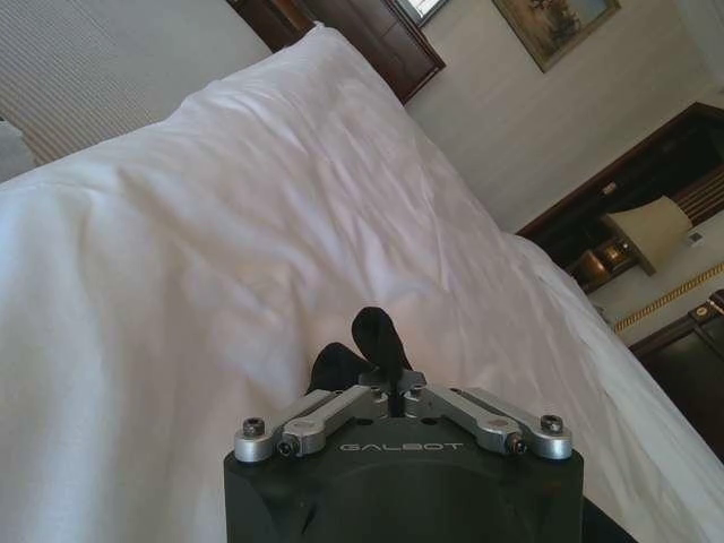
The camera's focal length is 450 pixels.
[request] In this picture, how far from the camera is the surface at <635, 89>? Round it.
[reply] 11 ft
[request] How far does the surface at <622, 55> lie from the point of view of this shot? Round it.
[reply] 10 ft
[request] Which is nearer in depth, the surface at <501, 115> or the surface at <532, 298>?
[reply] the surface at <532, 298>
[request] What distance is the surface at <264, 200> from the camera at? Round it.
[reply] 1 ft
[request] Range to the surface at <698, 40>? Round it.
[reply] 10 ft
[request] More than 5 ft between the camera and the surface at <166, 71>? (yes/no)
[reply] no
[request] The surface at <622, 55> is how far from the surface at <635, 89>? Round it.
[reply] 1 ft
